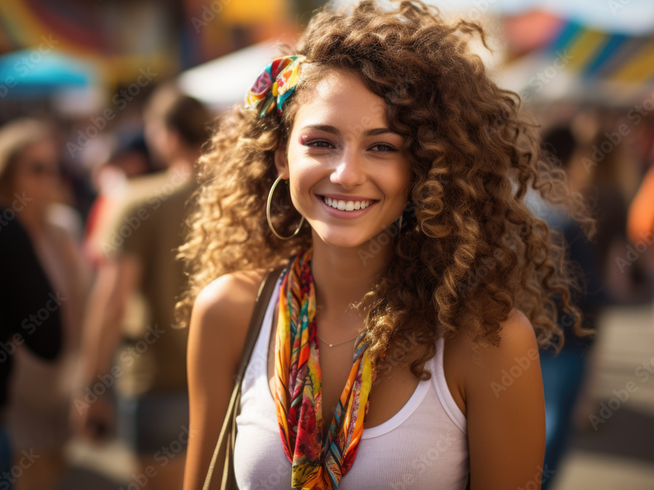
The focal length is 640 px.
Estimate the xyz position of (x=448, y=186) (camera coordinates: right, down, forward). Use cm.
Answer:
(32, -16, 173)

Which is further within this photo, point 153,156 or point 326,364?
point 153,156

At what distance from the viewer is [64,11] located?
11.1 meters

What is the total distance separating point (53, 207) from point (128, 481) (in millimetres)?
1869

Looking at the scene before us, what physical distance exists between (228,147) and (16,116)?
11.6m

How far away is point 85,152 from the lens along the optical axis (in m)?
11.6

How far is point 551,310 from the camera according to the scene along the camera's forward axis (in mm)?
2195

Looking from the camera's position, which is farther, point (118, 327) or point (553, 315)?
point (118, 327)

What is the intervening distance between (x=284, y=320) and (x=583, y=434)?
159 inches

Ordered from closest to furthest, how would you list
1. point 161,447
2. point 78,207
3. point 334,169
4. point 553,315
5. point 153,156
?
1. point 334,169
2. point 553,315
3. point 161,447
4. point 153,156
5. point 78,207

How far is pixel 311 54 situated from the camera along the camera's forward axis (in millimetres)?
1758

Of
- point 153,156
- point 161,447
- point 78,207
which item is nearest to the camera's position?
point 161,447

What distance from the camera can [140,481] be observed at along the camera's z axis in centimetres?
321

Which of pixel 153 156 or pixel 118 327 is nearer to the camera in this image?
pixel 118 327

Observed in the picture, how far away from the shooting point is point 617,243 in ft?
14.4

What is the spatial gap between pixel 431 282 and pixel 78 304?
250 centimetres

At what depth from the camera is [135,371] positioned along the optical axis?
10.6 feet

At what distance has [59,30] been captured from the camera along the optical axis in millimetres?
10828

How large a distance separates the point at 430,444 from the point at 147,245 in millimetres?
2118

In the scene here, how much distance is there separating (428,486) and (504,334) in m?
0.42

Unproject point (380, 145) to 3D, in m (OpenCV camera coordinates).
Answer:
(0.14, -0.26, 1.69)

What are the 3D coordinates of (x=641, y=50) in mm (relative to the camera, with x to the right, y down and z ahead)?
(5905, -3648, 12189)

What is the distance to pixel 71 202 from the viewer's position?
9679 mm
